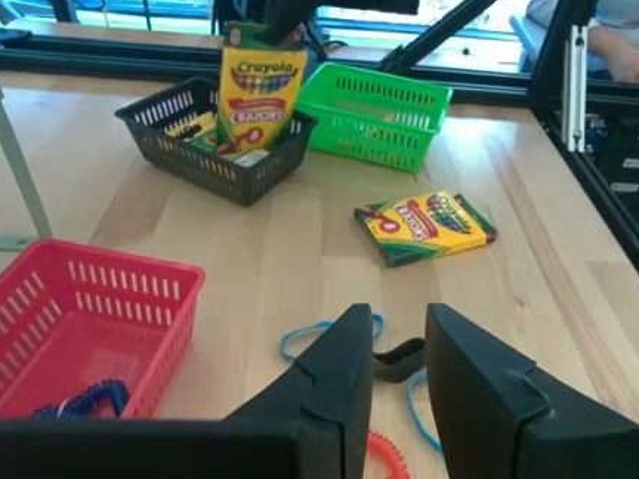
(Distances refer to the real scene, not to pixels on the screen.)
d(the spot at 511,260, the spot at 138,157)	37.2 centimeters
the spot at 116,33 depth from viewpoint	72.3 centimeters
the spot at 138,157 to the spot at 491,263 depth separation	9.1 centimeters
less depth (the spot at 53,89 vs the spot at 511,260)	The spot at 511,260
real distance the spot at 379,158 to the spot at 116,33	47.6 centimeters
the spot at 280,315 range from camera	35.0 centimeters
